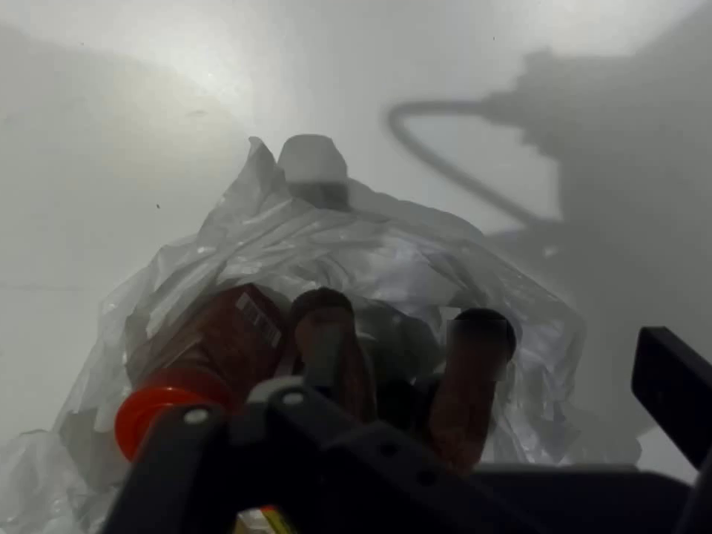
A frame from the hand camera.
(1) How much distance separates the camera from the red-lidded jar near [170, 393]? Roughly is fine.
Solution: The red-lidded jar near [170, 393] has a depth from the camera of 20 cm.
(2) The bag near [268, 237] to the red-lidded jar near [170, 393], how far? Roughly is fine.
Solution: Between the bag near [268, 237] and the red-lidded jar near [170, 393], the distance is 10 cm.
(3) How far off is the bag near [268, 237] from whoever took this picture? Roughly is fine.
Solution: The z-distance from the camera to the bag near [268, 237] is 27 cm.
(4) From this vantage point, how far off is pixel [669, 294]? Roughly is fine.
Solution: Seen from the camera, pixel [669, 294] lies at a depth of 30 cm.
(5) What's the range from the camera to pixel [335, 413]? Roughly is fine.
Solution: Along the camera's viewing axis, pixel [335, 413] is 11 cm out.
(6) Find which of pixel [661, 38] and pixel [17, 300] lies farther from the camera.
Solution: Depth comparison of pixel [661, 38] and pixel [17, 300]: the farther is pixel [17, 300].
